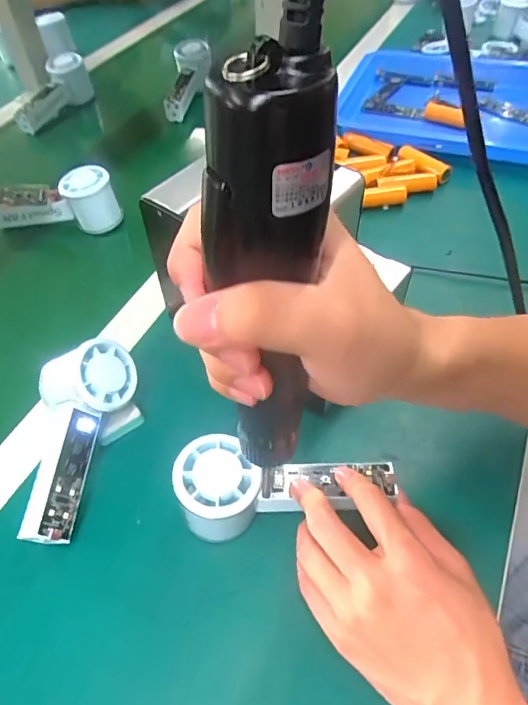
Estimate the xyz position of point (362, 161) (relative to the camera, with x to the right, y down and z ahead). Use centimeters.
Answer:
(12.6, -24.4, 62.5)

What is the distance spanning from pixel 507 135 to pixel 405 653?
700 mm

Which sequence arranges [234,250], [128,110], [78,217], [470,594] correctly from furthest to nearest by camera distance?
[128,110]
[78,217]
[470,594]
[234,250]

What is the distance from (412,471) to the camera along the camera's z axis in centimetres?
38.3

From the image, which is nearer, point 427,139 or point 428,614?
point 428,614

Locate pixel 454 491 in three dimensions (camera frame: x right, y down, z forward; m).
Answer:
(0.145, 0.106, 0.376)

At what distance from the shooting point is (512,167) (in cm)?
64.5

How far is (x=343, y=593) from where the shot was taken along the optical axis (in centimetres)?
27.4

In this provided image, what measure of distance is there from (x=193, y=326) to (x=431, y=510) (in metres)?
0.290

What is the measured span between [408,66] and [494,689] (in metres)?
0.812

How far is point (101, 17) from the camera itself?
1.159 m

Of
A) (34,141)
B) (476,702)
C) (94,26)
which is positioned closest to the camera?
(476,702)

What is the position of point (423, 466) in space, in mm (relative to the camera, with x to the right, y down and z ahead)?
(124, 88, 382)

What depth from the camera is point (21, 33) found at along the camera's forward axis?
0.723 m

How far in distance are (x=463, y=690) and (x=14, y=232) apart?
63.1cm

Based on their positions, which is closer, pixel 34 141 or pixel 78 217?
pixel 78 217

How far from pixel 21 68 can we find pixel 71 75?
0.278 feet

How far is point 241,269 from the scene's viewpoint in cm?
17.3

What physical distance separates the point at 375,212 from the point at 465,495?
340 mm

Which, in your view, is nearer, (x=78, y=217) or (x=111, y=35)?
(x=78, y=217)

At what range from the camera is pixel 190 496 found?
31.2cm

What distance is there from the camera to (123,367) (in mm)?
395

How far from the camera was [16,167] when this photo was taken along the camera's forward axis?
2.520 ft
